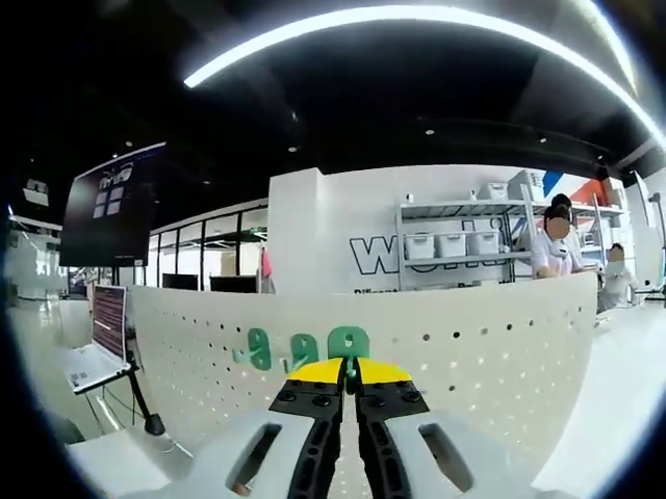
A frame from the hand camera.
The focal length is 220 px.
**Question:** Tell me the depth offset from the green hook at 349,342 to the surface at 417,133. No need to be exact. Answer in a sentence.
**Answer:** That's about 7 feet.

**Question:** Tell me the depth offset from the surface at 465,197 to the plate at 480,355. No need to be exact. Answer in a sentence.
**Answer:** That's about -8 feet.

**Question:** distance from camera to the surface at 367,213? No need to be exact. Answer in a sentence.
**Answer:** It's roughly 9 feet from the lens.

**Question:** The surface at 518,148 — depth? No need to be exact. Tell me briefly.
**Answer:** Around 7 feet.

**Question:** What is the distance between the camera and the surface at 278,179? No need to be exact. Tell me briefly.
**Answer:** Roughly 9 feet from the viewpoint.

